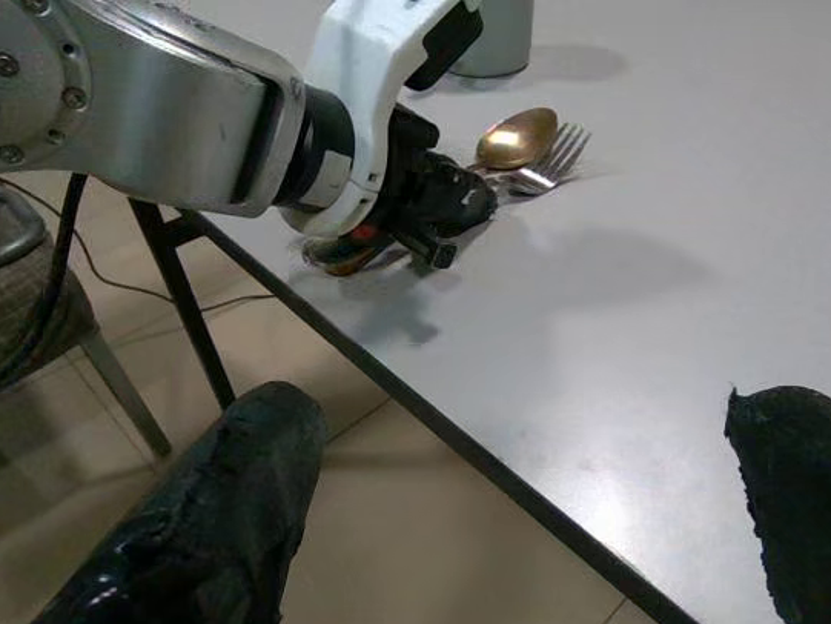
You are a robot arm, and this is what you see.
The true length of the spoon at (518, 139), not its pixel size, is 54 millimetres.
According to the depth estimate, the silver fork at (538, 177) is 372 millimetres from the camera.
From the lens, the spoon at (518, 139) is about 381 millimetres away.
